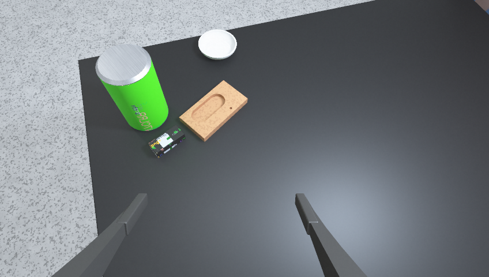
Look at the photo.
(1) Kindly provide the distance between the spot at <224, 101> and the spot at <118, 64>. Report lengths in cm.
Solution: 17.5 centimeters
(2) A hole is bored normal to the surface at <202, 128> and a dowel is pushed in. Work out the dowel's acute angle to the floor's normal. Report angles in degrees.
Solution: 0 deg
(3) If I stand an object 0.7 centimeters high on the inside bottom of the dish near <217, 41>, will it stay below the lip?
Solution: Yep
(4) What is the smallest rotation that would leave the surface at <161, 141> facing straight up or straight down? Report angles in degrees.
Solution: 0 deg
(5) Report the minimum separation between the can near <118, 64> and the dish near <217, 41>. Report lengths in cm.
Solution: 11.2 centimeters
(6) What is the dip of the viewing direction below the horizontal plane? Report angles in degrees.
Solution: 63 deg
